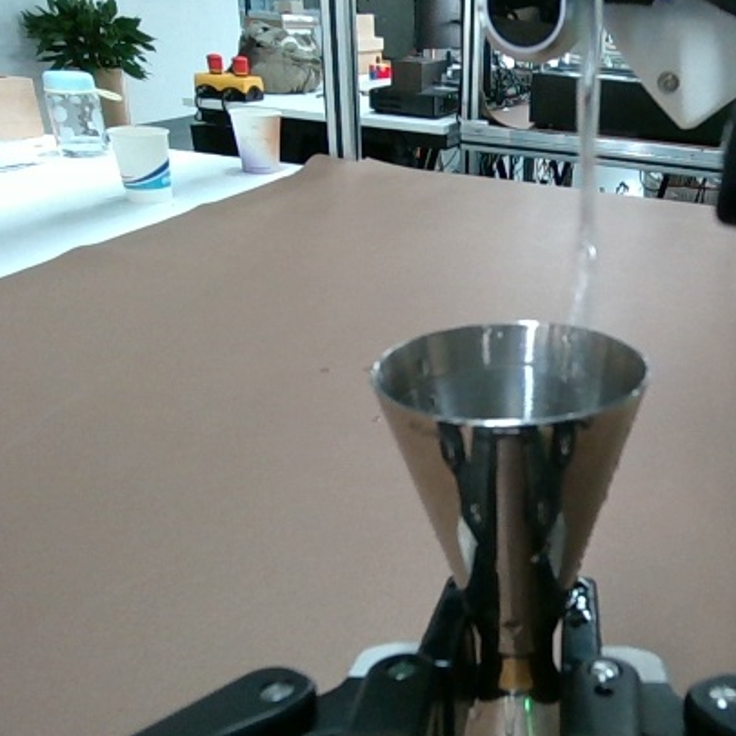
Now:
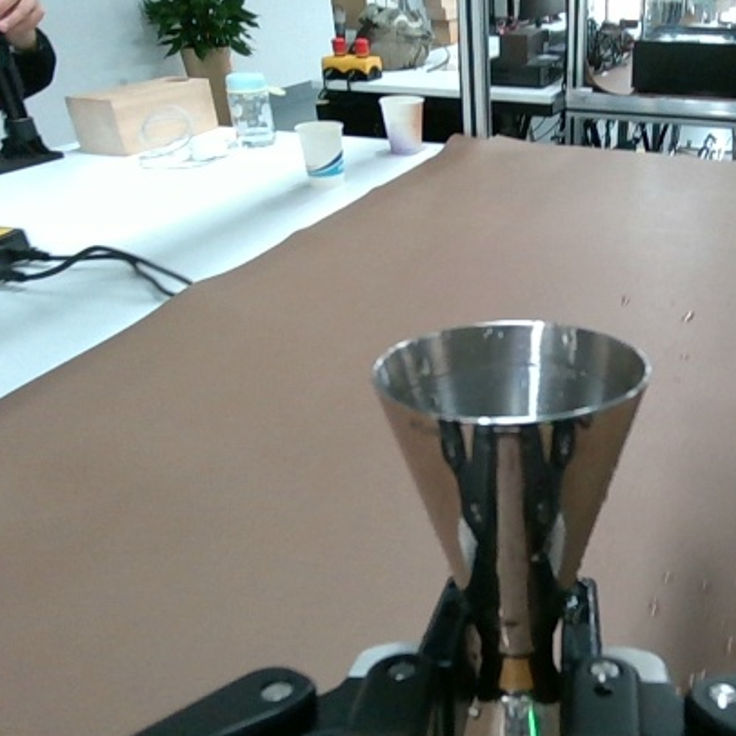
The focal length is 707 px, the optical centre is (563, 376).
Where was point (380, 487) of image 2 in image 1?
[15, 610]
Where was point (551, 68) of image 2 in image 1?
[447, 98]
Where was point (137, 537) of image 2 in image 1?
out of view
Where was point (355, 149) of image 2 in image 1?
[197, 166]
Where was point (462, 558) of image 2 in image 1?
on the gripper
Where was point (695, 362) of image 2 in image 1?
hidden
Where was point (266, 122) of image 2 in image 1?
[97, 130]
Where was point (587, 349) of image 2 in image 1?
moved
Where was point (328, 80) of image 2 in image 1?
[200, 98]
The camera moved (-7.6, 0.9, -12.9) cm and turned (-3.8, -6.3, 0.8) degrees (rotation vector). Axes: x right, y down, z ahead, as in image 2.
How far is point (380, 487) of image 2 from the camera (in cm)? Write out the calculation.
In image 1: (15, 610)
Lens distortion: small
Without the rotation = (15, 610) rotated by (3.8, 6.3, -0.8) degrees = (141, 551)
Parallax in x = 141 - 380 = -239 px
Pixels from centre = 141 - 563 = -422 px
Depth = (focal length * move right - pixels from centre * move ahead) / parallax = (707 * (-7.6) - (-422) * (-12.9)) / (-239) = (-5373.2 - 5443.8) / (-239) = -10817 / (-239) = 45.3 cm
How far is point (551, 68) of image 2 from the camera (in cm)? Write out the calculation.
In image 1: (447, 98)
Lens distortion: small
Without the rotation = (447, 98) rotated by (3.8, 6.3, -0.8) degrees = (519, 47)
Parallax in x = 519 - 551 = -32 px
Pixels from centre = 519 - 563 = -44 px
Depth = (focal length * move right - pixels from centre * move ahead) / parallax = (707 * (-7.6) - (-44) * (-12.9)) / (-32) = (-5373.2 - 567.6) / (-32) = -5940.8 / (-32) = 185.7 cm
